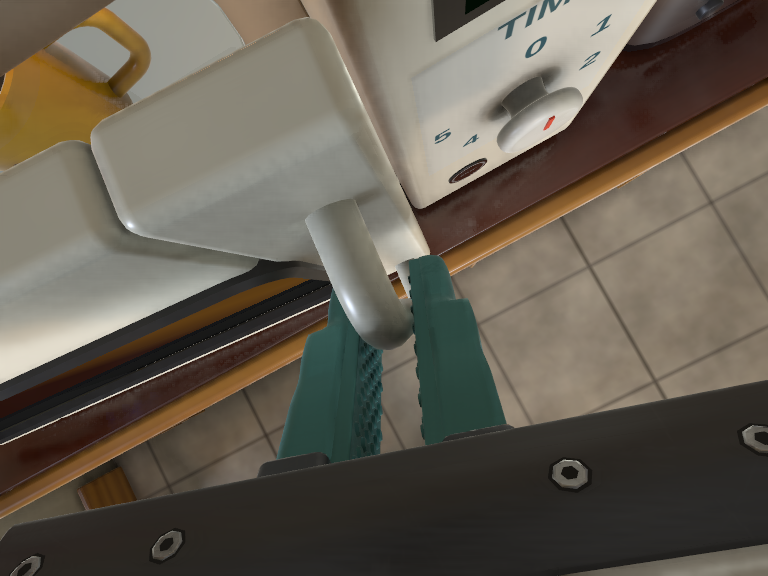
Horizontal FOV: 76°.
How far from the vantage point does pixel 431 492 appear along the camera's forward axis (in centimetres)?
5.9

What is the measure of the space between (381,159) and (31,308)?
0.226 feet

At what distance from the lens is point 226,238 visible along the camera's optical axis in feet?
0.313

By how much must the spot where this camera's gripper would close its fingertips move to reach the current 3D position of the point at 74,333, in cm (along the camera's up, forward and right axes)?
(-1.0, -3.4, -7.8)

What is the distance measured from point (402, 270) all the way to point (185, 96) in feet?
0.681

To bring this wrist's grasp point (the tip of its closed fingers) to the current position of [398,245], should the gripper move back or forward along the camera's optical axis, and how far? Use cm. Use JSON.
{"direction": "forward", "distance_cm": 5.2}

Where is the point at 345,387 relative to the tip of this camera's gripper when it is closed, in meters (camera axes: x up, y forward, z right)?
(-0.019, -0.051, -0.011)

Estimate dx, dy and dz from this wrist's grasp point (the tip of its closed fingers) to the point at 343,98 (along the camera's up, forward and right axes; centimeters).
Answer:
(2.9, -8.2, -0.9)

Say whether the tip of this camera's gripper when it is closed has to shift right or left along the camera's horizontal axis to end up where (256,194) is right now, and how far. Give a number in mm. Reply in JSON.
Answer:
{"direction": "left", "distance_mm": 24}

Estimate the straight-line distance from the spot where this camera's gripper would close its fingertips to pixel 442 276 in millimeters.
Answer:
24

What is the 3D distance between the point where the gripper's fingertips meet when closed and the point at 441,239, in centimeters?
18.2

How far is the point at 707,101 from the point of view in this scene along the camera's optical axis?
1.007 ft

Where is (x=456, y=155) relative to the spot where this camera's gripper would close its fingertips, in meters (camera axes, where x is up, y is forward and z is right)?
(0.063, 0.077, 0.030)

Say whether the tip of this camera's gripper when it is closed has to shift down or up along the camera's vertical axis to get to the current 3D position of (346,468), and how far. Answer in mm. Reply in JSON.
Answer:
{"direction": "down", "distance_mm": 23}

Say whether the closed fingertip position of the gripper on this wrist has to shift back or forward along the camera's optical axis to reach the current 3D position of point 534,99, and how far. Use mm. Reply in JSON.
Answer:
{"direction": "forward", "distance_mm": 27}

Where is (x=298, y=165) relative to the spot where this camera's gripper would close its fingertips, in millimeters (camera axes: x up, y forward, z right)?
(20, -78, -16)

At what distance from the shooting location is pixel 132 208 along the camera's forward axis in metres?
0.074

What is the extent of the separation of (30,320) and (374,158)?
2.86 inches

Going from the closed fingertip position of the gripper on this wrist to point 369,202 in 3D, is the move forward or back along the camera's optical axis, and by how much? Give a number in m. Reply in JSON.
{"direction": "back", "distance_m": 0.038}

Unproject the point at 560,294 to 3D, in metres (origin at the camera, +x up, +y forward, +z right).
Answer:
(-0.016, 1.178, 0.424)
